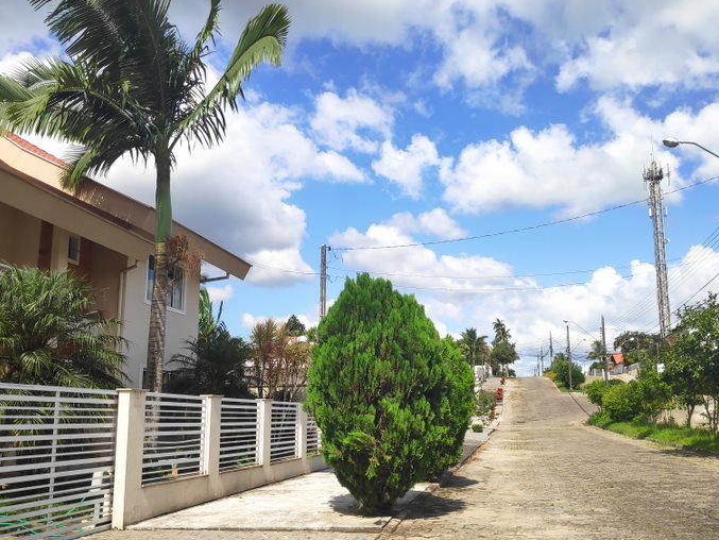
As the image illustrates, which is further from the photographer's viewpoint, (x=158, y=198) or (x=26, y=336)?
(x=158, y=198)

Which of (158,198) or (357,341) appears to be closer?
(357,341)

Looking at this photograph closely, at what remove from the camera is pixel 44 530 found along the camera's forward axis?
24.1ft

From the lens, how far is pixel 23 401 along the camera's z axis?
7.16 meters

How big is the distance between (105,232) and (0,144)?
417cm

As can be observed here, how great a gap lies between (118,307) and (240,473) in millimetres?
6557

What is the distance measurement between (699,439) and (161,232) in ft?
61.5

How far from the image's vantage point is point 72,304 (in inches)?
402

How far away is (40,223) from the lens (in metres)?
15.3

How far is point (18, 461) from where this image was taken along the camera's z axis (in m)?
9.08

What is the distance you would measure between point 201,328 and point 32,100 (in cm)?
1483

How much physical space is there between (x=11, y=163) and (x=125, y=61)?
572 centimetres

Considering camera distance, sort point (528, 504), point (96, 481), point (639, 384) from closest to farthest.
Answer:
point (96, 481)
point (528, 504)
point (639, 384)

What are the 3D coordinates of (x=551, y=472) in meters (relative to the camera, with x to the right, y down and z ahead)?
(4.50, 4.75, 15.55)

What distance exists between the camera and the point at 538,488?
12.5 metres

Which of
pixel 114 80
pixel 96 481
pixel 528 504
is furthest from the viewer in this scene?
pixel 114 80

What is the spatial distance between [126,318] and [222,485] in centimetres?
680

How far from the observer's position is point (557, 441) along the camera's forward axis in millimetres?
27897

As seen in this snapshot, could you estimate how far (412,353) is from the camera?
29.6ft

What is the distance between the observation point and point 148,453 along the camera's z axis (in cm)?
906

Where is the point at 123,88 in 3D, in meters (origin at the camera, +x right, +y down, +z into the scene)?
(-4.30, -3.29, 12.46)

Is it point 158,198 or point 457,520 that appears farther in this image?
point 158,198

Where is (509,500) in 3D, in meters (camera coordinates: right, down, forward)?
(2.49, 3.82, 10.99)
